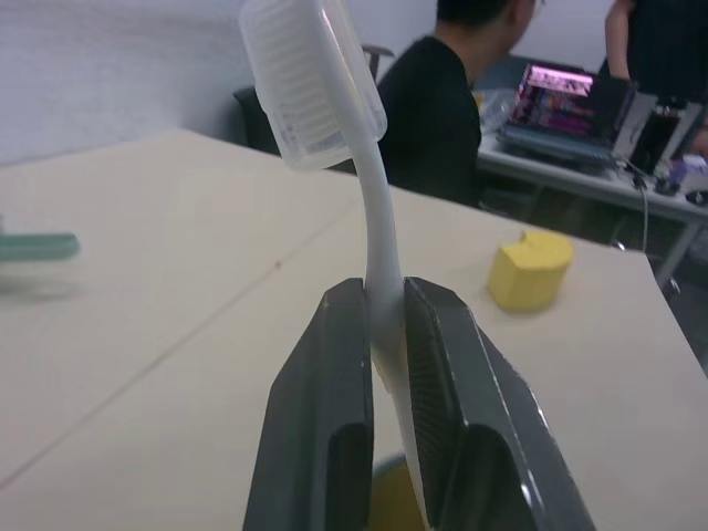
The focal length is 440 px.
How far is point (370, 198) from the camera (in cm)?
10.0
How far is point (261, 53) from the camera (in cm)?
11.2
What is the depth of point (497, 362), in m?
0.067
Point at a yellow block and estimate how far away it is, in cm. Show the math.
Position in the image: (529, 268)
Edges: (497, 259), (561, 283)
Size in pixels = sqrt((561 - 497)^2 + (283 - 259)^2) = 68 px
Real size ≈ 7.0 cm
Distance = focal length * real size / size in pixels = 440 * 7.0 / 68 = 45.3 cm
